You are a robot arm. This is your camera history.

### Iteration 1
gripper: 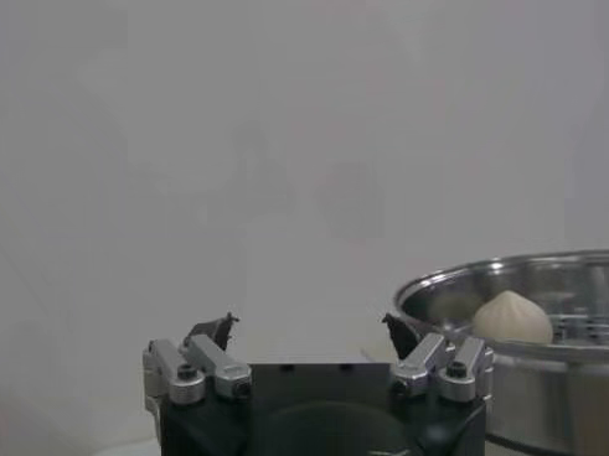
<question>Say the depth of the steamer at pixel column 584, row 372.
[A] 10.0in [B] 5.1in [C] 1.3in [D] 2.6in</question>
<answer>A</answer>
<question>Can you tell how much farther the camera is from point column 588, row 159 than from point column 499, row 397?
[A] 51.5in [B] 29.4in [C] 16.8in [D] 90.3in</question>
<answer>C</answer>
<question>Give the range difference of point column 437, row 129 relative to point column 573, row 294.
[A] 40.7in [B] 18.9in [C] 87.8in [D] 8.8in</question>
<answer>D</answer>
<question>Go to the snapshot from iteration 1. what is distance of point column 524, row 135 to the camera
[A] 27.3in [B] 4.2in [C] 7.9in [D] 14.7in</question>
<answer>A</answer>

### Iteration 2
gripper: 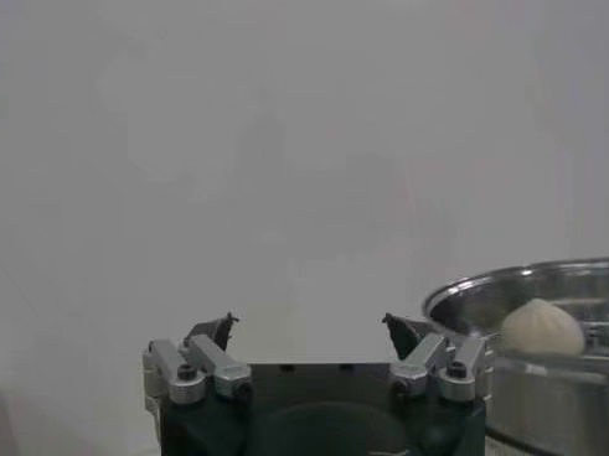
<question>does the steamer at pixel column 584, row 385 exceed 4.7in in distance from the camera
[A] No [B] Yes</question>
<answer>B</answer>
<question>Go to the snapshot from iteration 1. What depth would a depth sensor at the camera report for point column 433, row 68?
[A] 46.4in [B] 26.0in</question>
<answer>B</answer>
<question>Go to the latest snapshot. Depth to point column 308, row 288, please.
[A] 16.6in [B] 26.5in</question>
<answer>B</answer>
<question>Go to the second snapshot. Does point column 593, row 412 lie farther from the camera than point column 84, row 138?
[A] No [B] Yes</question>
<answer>A</answer>
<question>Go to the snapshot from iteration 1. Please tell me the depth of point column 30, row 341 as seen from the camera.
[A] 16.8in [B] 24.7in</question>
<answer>B</answer>
